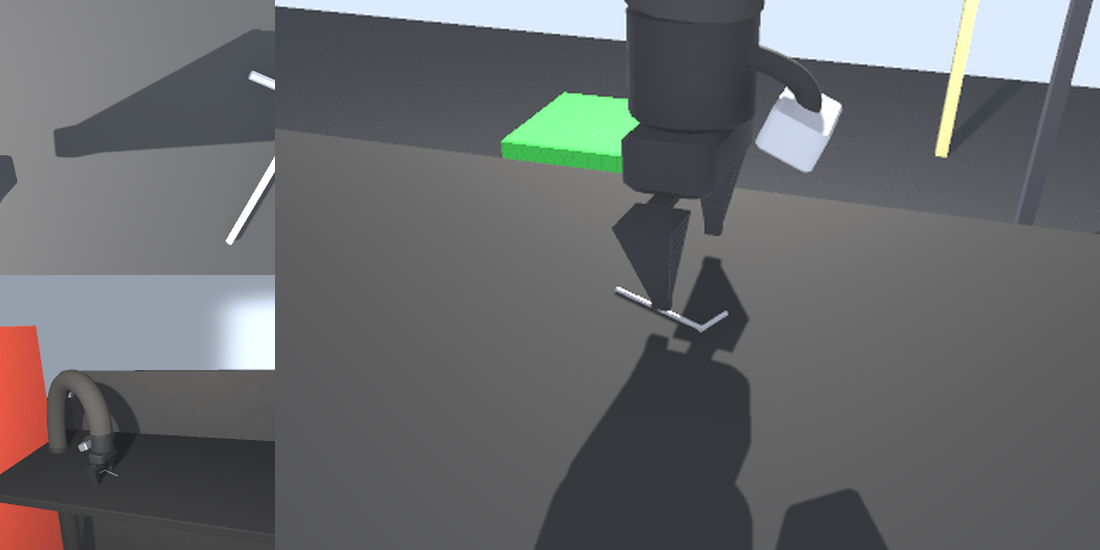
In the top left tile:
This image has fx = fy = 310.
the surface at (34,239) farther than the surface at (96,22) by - 1.7 inches
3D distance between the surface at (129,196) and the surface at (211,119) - 1.8 inches
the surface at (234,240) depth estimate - 5.1 inches
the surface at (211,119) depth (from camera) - 4.3 inches
